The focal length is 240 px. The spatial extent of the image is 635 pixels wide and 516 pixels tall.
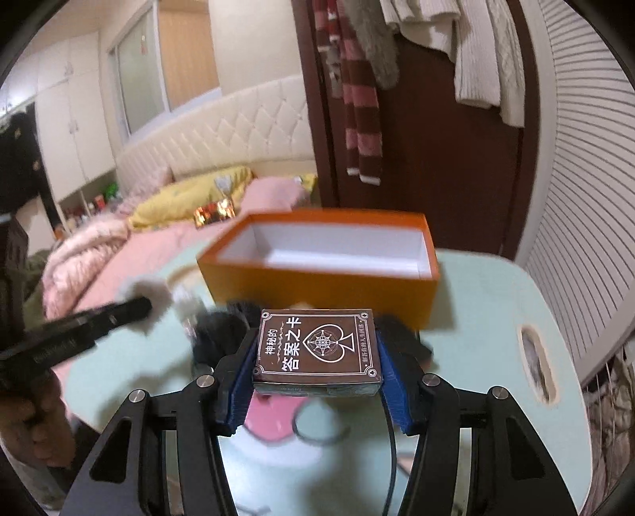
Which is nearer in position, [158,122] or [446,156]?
[446,156]

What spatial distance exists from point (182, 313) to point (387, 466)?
0.572 feet

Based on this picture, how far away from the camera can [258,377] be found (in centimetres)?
9.2

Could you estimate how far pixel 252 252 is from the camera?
0.358 m

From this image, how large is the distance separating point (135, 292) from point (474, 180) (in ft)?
2.975

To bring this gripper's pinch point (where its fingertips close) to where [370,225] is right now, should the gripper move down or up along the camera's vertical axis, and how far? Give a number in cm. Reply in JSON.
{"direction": "up", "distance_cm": 9.2}

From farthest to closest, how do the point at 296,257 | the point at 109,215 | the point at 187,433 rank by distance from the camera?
the point at 109,215 > the point at 296,257 > the point at 187,433

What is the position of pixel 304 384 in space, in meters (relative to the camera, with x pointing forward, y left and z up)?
(0.091, 0.005, -0.046)

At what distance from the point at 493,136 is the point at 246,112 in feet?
3.060

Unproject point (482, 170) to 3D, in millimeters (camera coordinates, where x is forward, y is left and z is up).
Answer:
(629, -551, 329)

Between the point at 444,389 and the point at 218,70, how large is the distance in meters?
1.238

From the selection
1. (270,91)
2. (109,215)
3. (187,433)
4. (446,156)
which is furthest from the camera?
(109,215)

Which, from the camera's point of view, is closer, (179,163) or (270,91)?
(270,91)

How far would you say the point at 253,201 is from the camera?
2.673 feet

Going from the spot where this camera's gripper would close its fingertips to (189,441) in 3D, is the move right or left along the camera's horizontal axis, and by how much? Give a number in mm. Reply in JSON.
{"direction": "left", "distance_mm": 34}

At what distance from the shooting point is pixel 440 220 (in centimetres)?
80.9

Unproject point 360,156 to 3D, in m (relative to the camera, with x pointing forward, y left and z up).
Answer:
(0.693, -0.135, 0.349)

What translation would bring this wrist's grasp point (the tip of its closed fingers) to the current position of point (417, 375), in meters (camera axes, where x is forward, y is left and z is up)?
(-0.052, -0.035, -0.002)

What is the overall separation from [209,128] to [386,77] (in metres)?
0.823

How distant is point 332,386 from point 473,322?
198 millimetres

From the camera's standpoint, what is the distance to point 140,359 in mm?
211

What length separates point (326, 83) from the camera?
2.195ft

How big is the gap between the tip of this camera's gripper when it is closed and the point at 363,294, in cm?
9.2

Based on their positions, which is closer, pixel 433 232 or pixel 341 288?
pixel 341 288

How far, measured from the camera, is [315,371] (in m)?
0.095

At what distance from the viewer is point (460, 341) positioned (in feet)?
0.649

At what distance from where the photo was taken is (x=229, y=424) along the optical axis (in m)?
0.060
